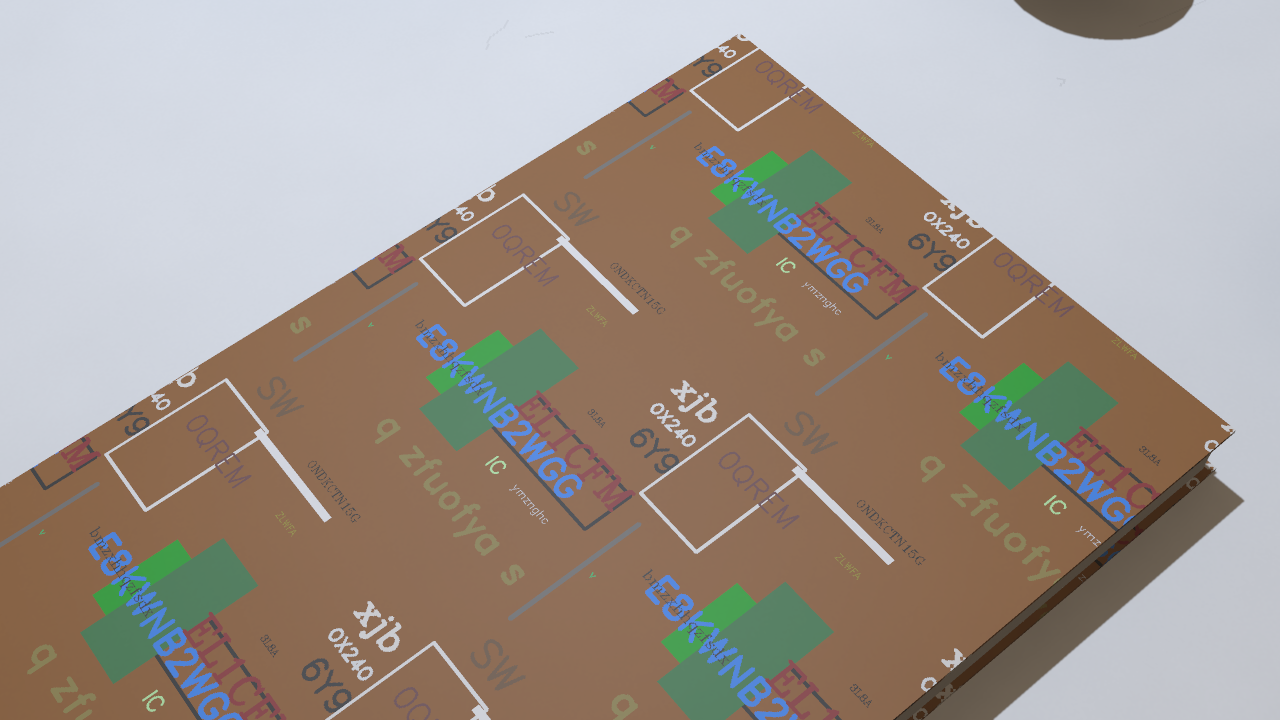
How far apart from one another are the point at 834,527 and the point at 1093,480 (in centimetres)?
4.8

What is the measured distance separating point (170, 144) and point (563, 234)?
0.10 m

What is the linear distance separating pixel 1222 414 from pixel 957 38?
4.45 inches

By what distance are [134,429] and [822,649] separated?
5.33 inches

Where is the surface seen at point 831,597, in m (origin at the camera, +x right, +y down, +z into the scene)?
(0.033, 0.041, 0.264)

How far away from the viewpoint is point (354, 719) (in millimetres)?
255

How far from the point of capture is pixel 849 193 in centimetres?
31.5

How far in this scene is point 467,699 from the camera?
0.26 m

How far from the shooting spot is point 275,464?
0.28 m

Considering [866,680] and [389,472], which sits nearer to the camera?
[866,680]

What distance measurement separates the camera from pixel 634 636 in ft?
0.86

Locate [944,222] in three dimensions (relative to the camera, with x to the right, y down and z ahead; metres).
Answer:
(0.062, -0.028, 0.310)

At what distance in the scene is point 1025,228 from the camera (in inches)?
12.84

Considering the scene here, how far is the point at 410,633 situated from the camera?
0.864ft

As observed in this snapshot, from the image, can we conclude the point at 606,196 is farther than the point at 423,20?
No

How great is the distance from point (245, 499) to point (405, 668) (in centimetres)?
4.7

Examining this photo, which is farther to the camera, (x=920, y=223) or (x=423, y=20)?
(x=423, y=20)

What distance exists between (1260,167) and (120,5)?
27.2 cm

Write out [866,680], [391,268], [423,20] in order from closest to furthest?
[866,680], [391,268], [423,20]

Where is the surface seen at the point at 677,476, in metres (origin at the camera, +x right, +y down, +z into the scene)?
(0.007, 0.021, 0.279)

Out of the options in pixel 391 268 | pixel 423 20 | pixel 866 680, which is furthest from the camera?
pixel 423 20

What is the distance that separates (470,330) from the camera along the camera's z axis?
11.79 inches

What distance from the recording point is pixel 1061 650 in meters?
0.27
